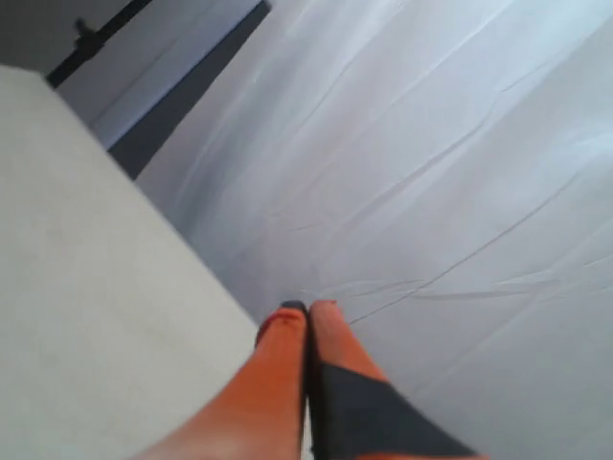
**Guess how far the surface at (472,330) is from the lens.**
86.2 cm

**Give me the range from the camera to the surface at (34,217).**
47.4 cm

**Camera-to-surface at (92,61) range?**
113.7 cm

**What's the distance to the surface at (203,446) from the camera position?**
6.0 cm

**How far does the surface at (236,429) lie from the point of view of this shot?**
6.5 cm

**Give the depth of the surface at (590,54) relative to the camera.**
77.2 cm

